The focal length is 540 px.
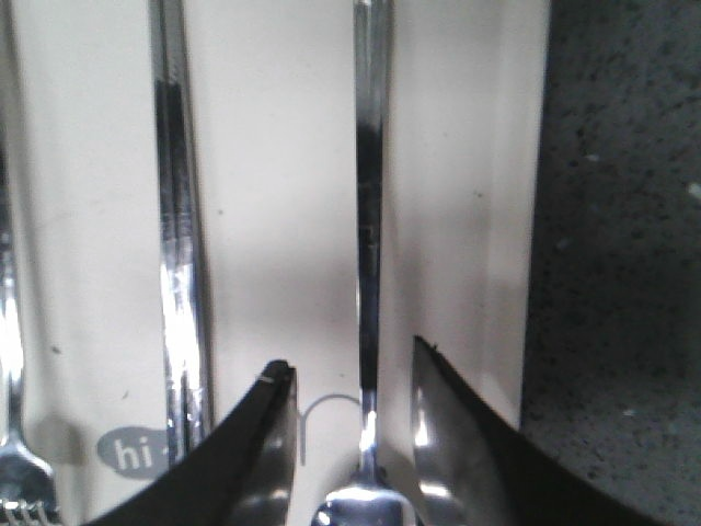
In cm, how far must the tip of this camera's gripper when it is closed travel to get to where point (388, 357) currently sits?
4.5

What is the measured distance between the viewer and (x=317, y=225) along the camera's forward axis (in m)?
0.157

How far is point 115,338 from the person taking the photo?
0.167 m

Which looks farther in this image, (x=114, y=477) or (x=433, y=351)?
(x=114, y=477)

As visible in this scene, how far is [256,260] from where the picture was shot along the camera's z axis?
0.524 ft

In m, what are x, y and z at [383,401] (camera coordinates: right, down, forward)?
(0.011, 0.046, 0.163)

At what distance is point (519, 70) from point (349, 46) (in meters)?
0.046

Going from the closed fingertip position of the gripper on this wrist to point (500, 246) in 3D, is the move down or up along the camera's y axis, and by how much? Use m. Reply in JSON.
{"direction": "up", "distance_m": 0.033}

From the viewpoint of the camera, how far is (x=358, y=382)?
0.534 feet

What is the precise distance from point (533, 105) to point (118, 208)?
0.122 metres

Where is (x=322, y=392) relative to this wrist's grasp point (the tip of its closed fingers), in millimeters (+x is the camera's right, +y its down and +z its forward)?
(-10, 11, 48)

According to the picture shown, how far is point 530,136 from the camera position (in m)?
0.148

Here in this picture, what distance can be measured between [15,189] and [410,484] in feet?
0.485

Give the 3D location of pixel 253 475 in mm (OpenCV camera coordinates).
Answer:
(-13, 31, 75)

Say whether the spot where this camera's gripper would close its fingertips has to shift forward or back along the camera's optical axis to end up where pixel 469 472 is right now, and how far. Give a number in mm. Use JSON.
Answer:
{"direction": "back", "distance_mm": 41}

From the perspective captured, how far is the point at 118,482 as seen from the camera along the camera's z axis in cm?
17.4

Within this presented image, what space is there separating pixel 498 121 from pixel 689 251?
6.5 cm

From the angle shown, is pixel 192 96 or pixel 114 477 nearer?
pixel 192 96

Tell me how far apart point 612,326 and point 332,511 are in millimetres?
100

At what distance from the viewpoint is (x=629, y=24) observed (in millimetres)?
143

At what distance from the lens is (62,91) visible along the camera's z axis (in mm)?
155

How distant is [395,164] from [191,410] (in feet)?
0.319

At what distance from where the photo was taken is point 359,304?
15.9 centimetres

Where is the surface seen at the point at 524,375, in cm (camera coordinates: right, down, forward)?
(5.2, 3.7, 16.0)

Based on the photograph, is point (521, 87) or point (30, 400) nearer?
point (521, 87)
